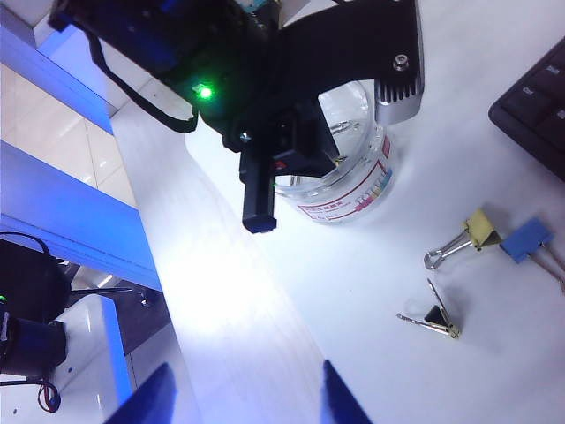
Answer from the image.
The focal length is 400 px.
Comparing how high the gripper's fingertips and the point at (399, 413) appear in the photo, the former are higher.
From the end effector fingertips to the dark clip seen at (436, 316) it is 17.0cm.
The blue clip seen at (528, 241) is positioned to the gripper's right.
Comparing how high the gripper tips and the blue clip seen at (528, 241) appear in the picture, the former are lower.
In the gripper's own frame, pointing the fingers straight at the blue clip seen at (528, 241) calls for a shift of 15.0cm right and 6.0cm down.
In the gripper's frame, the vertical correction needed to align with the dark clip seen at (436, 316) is 9.3cm down.
